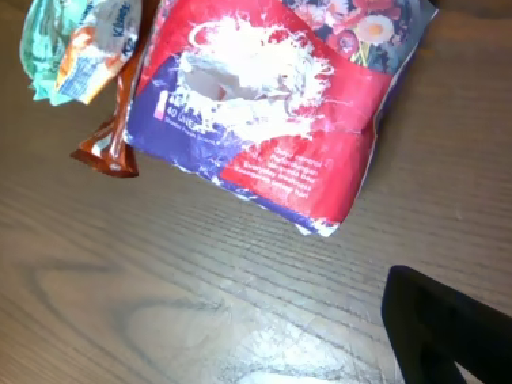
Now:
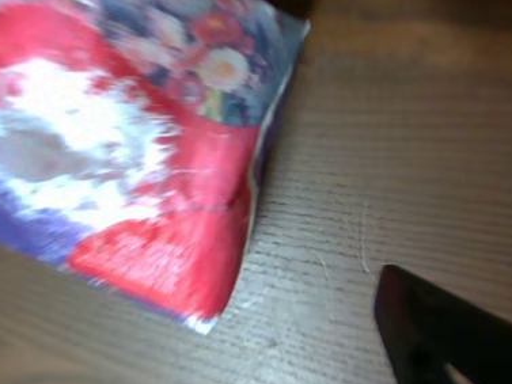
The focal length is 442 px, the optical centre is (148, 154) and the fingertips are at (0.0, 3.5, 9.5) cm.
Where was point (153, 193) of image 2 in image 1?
[308, 114]
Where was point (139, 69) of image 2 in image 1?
[309, 27]
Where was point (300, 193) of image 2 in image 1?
[406, 150]
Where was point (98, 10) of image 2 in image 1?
out of view
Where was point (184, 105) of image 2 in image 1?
[340, 53]
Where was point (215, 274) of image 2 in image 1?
[342, 187]
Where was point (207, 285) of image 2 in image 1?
[334, 196]
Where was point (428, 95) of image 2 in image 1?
out of view
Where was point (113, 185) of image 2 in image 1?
[281, 104]
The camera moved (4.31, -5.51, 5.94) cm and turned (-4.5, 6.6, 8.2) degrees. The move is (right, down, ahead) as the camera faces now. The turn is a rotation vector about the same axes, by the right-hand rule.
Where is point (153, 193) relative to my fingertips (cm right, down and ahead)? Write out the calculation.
Match in image 1: (308, 114)
Lens distortion: small
Corrected for the turn = (308, 114) rotated by (4.5, -6.6, -8.2) degrees = (245, 62)
Shift in y = 62 - 193 = -131 px
Pixels from centre = 62 - 154 = -92 px
Depth = (focal length * move down - pixels from centre * move ahead) / shift = (442 * (-5.51) - (-92) * 5.94) / (-131) = (-2435.42 - (-546.48)) / (-131) = -1888.94 / (-131) = 14.4 cm
Right of the camera = (x - centre x) * depth / focal length = (153 - 148) * 14.4 / 442 = 0.2 cm
Down from the camera = (y - centre y) * depth / focal length = (193 - 154) * 14.4 / 442 = 1.3 cm
From the fingertips = (right, down, depth) - fingertips = (0.2, 1.3, 14.4) - (0.0, 3.5, 9.5) = (0.2, -2.2, 4.9) cm
Between the fingers? no
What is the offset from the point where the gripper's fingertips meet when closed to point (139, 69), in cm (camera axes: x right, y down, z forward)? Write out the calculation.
Match in image 1: (309, 27)
Lens distortion: small
Corrected for the turn = (309, 27) rotated by (4.5, -6.6, -8.2) degrees = (235, -25)
Shift in x = 235 - 139 = 96 px
Pixels from centre = 235 - 148 = 87 px
Depth = (focal length * move right - pixels from centre * move ahead) / shift = (442 * 4.31 - 87 * 5.94) / 96 = (1905.02 - 516.78) / 96 = 1388.24 / 96 = 14.5 cm
Right of the camera = (x - centre x) * depth / focal length = (139 - 148) * 14.5 / 442 = -0.3 cm
Down from the camera = (y - centre y) * depth / focal length = (69 - 154) * 14.5 / 442 = -2.8 cm
From the fingertips = (right, down, depth) - fingertips = (-0.3, -2.8, 14.5) - (0.0, 3.5, 9.5) = (-0.3, -6.3, 5.0) cm
Between the fingers? no
